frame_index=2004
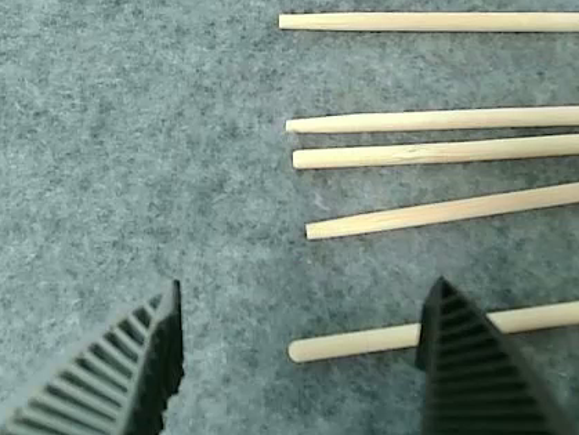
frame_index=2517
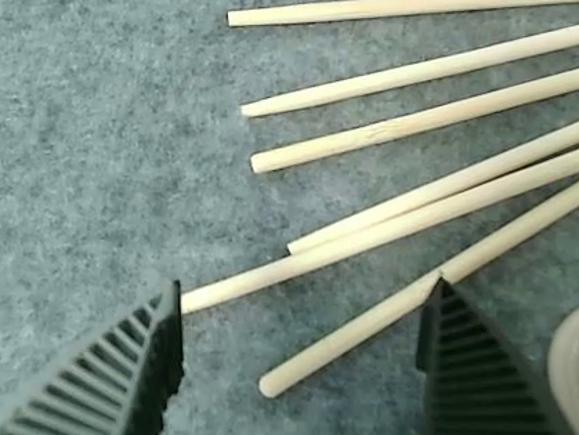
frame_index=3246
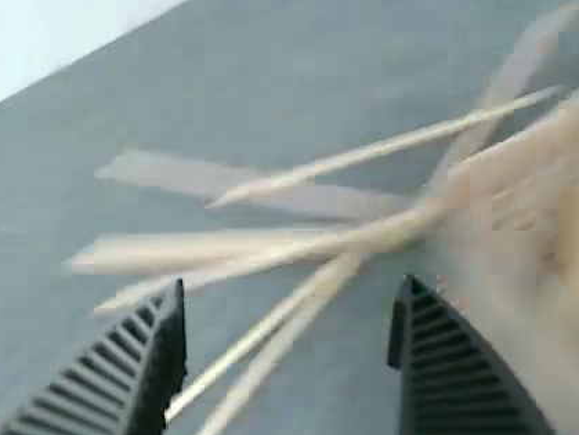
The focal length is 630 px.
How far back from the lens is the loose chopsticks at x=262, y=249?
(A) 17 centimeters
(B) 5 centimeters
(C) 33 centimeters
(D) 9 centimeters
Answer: (C) 33 centimeters
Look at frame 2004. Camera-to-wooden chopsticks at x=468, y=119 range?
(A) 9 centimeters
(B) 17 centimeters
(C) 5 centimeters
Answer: (B) 17 centimeters
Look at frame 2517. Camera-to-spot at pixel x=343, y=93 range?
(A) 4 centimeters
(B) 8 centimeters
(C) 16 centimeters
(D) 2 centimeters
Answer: (C) 16 centimeters
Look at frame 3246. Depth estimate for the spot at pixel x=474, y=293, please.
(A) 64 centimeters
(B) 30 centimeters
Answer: (B) 30 centimeters
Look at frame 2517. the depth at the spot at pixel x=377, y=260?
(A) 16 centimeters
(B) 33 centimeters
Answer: (A) 16 centimeters
